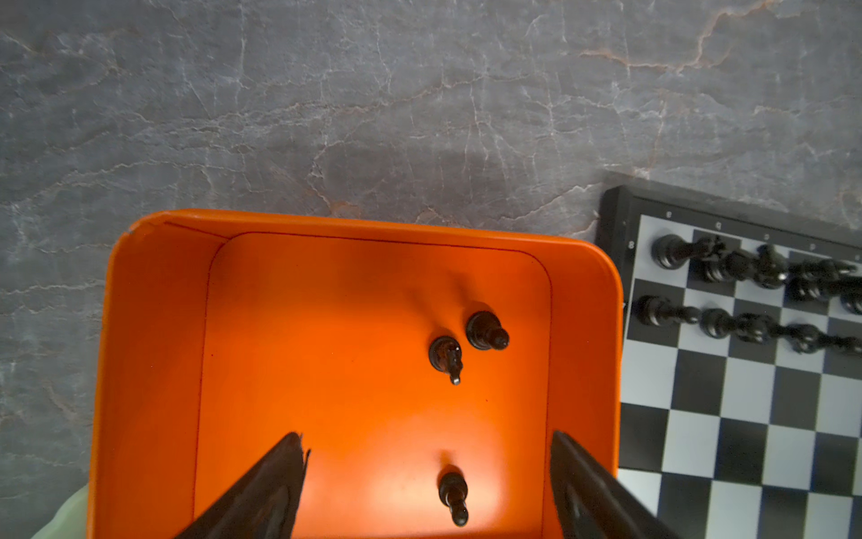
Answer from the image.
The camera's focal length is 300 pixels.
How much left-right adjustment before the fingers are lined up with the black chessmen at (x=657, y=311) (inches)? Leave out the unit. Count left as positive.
-4.8
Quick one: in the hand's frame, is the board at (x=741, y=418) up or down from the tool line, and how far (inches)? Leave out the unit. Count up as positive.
-2.2
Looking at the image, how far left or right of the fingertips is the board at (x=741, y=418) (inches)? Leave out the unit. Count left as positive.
-7.0
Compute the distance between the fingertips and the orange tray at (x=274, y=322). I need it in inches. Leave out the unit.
4.1
